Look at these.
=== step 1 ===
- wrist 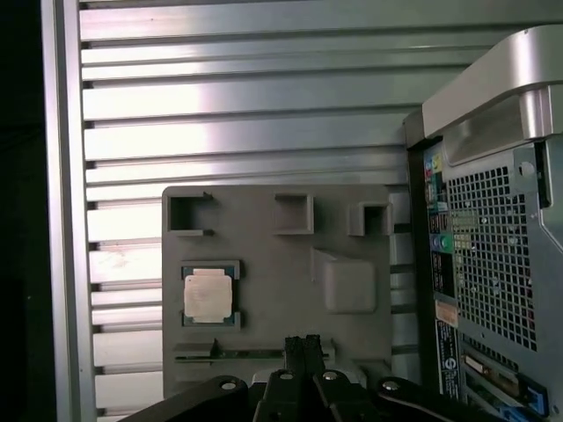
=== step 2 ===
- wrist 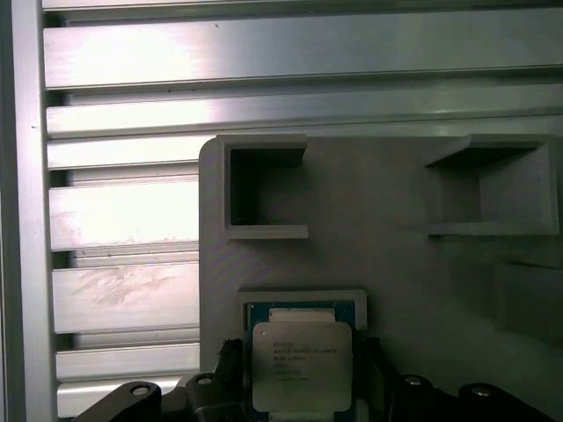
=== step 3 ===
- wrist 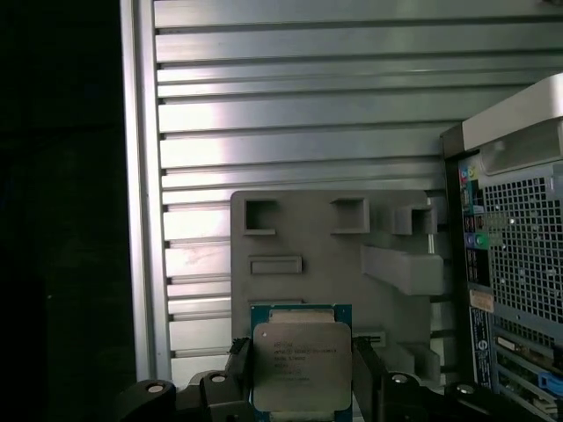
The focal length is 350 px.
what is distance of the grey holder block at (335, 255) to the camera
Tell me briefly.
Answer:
The camera is 38.1 cm from the grey holder block at (335, 255).
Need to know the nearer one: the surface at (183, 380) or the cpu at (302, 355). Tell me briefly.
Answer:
The cpu at (302, 355).
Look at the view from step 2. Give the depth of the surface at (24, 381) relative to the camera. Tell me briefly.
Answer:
Looks like 16.6 cm.
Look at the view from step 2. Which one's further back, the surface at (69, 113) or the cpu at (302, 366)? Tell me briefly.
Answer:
The surface at (69, 113) is more distant.
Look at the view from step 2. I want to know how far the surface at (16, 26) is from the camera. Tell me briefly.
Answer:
17.2 cm or so.
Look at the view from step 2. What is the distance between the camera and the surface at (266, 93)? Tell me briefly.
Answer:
17.5 cm from the camera.
